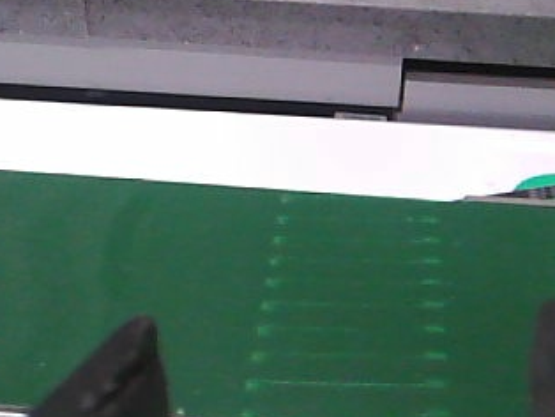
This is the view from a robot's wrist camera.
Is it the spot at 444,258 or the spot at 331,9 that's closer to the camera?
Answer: spot at 444,258
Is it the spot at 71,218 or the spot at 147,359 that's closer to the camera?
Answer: spot at 147,359
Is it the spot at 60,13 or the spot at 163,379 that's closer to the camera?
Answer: spot at 163,379
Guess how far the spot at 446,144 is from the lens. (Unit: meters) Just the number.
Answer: 0.606
